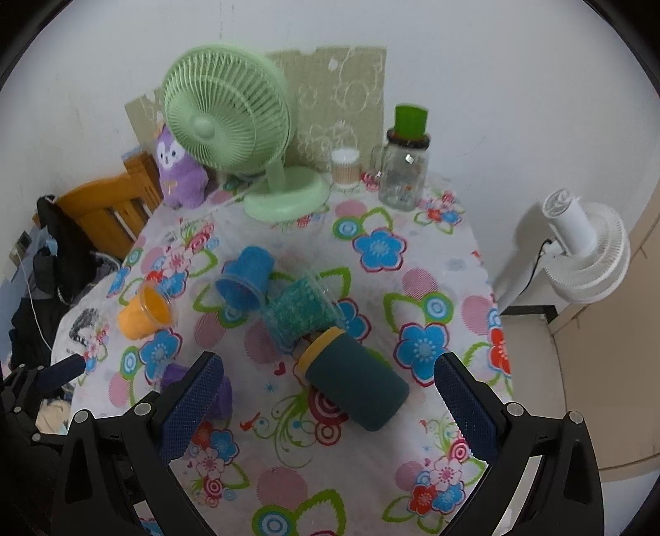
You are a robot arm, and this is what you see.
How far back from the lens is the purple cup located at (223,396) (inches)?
about 9.6 in
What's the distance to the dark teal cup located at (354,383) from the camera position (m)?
about 0.230 m
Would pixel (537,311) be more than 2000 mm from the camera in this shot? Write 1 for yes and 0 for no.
0
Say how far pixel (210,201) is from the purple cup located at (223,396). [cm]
about 43.5 cm
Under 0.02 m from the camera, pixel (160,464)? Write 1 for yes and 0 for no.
0
